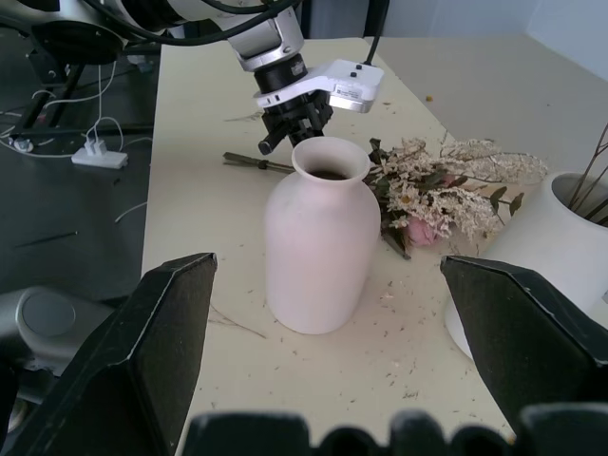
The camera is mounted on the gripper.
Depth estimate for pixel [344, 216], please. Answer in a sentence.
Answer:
Pixel [344, 216] lies at roughly 22.2 centimetres from the camera.
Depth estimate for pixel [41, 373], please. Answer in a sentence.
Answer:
Pixel [41, 373] lies at roughly 41.3 centimetres from the camera.
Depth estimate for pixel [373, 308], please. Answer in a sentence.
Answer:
Pixel [373, 308] lies at roughly 32.1 centimetres from the camera.
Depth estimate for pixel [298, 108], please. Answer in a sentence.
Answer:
Pixel [298, 108] lies at roughly 33.9 centimetres from the camera.
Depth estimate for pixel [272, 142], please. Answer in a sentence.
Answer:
Pixel [272, 142] lies at roughly 34.9 centimetres from the camera.
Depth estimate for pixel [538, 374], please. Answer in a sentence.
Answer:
Pixel [538, 374] lies at roughly 6.8 centimetres from the camera.
